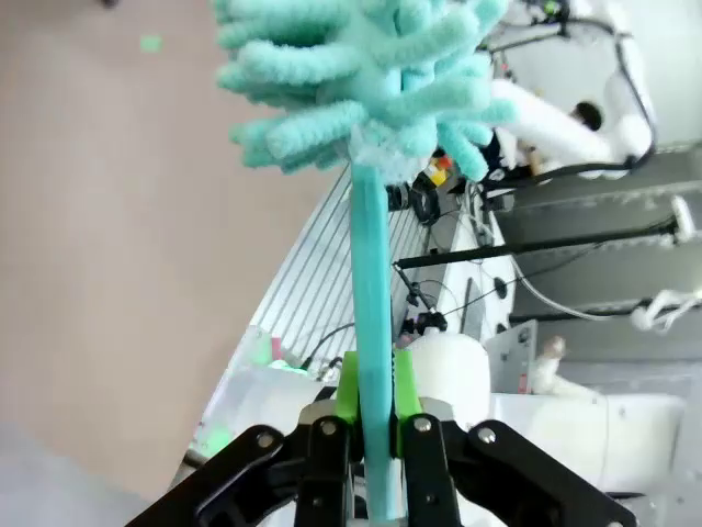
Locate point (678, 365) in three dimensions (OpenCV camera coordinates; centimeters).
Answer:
(231.7, 67.6, 209.6)

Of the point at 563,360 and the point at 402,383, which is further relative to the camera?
the point at 563,360

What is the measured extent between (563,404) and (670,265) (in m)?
3.18

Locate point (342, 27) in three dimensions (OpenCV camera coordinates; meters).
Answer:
(-0.003, -0.062, 0.088)

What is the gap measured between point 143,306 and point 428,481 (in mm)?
384

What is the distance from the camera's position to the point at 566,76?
10.160 ft

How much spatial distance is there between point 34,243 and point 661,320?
1740mm

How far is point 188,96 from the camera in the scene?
1.418 ft

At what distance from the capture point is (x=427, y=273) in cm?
114.7

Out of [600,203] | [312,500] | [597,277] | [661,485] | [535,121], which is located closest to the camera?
[312,500]

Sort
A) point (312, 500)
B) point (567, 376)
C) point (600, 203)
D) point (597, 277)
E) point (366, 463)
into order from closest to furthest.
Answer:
point (312, 500) < point (366, 463) < point (567, 376) < point (597, 277) < point (600, 203)

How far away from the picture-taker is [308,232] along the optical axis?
2.647ft

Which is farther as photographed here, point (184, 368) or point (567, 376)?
point (567, 376)

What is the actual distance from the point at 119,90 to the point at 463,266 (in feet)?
3.45

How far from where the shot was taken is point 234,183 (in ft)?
1.61

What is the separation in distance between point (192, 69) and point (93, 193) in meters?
0.21

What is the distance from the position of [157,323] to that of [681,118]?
15.129 feet

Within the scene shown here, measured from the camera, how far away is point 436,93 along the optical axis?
0.09 meters

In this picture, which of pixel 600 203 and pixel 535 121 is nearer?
pixel 535 121

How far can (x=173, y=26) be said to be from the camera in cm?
40.6

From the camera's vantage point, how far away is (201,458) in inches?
21.64

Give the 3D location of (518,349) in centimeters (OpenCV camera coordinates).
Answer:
(50.7, 24.4, 113.5)

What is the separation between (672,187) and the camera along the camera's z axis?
111.31 inches
